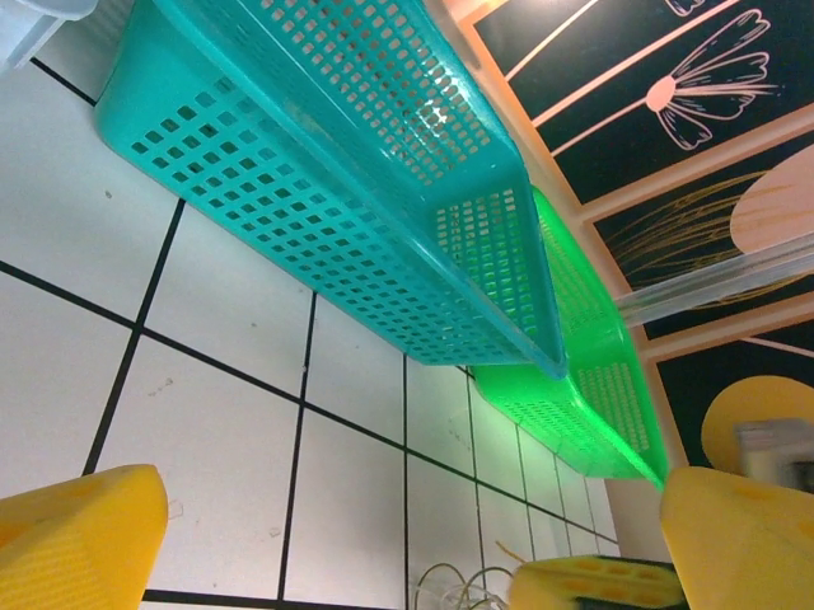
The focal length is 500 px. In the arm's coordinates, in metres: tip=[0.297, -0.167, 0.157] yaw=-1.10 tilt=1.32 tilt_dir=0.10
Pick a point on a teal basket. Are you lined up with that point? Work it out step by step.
Teal basket: at (318, 191)
Going straight down, the gripper lands at: (32, 574)
Error right in the picture ≈ 0.019 m
Error up in the picture ≈ 0.153 m
Picture right, in the arm's axes = (cos(yaw), sin(yaw)) = (cos(-1.10), sin(-1.10)) = (0.454, -0.891)
Picture up, in the arm's axes = (-sin(yaw), cos(yaw)) = (0.891, 0.454)
Move = error right × picture right + error up × picture up = 0.019 × (0.454, -0.891) + 0.153 × (0.891, 0.454) = (0.145, 0.053) m
Goal = tip + move = (0.297, -0.167) + (0.145, 0.053) = (0.442, -0.114) m
Distance to move = √(0.145² + 0.053²) = 0.154 m
Lined up (within 0.02 m)? 0.154 ≥ 0.02, so no
